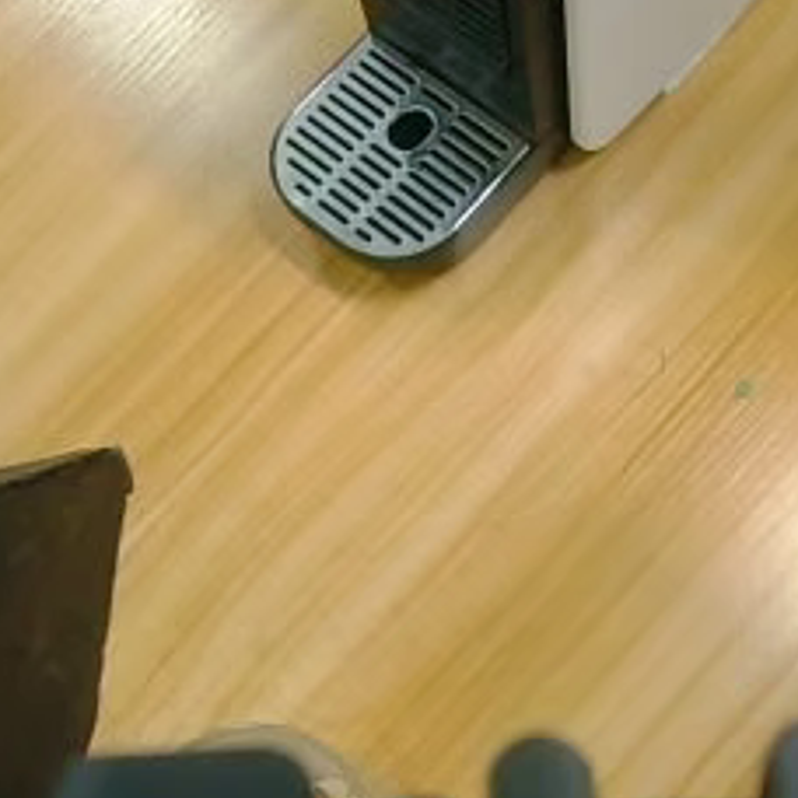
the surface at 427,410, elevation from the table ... 0.0 inches
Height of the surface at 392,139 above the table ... 0.9 inches
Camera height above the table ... 14.1 inches
